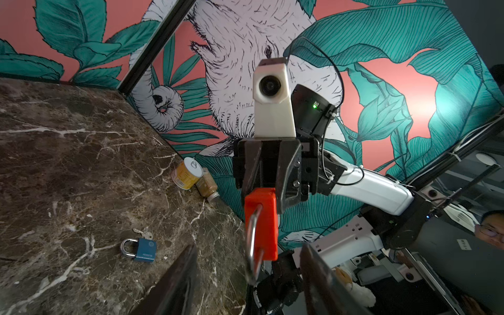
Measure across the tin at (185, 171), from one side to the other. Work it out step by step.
True size ≈ 7.3 cm
Edge pixels: (178, 165), (196, 182)
Size in the image = √((196 - 178)² + (182 - 165)²) = 25 px
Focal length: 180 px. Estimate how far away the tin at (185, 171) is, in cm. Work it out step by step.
Distance = focal length × true size / size in the image = 180 × 7.3 / 25 = 52.6 cm
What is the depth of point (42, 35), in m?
0.399
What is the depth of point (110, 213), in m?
0.343
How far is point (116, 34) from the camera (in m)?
0.531
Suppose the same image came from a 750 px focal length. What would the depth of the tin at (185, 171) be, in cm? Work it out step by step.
Distance = focal length × true size / size in the image = 750 × 7.3 / 25 = 219.0 cm
